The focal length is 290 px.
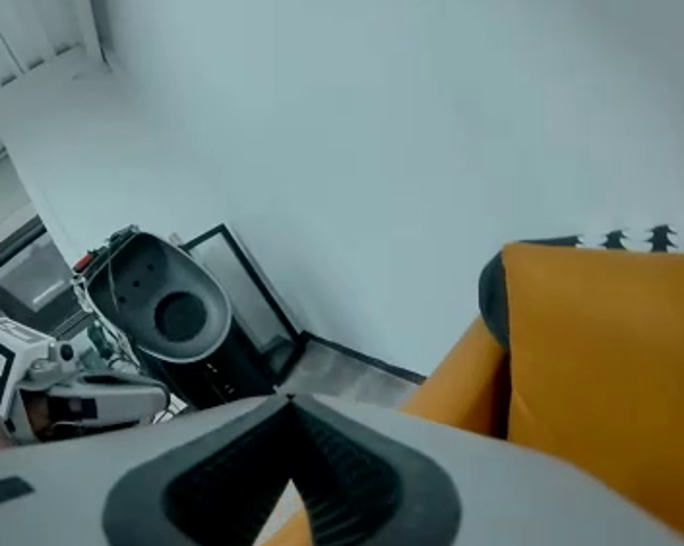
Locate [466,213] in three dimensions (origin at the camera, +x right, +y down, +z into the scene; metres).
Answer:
(0.245, -0.112, 0.555)

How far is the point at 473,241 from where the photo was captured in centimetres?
58.2

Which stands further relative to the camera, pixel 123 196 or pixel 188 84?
pixel 123 196

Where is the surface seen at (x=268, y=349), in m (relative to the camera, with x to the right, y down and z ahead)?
(-0.461, 0.496, 1.813)

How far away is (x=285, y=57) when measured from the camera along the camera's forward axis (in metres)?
0.585

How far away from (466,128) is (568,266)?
0.269 m

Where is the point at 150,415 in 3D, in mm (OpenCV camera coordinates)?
(-152, 121, 199)

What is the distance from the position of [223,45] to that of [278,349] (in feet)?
5.461

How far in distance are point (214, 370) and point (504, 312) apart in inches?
39.23

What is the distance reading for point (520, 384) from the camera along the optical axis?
378mm

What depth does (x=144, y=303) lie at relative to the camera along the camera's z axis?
0.769 metres

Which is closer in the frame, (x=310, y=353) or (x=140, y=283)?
(x=140, y=283)

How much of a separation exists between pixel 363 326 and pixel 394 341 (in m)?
0.157

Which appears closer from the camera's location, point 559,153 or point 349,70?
point 559,153

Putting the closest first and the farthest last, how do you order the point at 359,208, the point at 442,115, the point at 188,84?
the point at 442,115 < the point at 359,208 < the point at 188,84

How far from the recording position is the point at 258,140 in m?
0.877

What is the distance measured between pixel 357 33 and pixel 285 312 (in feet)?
5.309

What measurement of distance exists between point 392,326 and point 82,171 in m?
2.097

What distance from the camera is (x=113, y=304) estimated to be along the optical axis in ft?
2.369

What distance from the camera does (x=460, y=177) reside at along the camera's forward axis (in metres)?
0.513

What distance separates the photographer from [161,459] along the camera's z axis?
60 mm

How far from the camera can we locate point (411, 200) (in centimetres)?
63.2

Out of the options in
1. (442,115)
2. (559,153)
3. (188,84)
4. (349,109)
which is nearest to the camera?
(559,153)
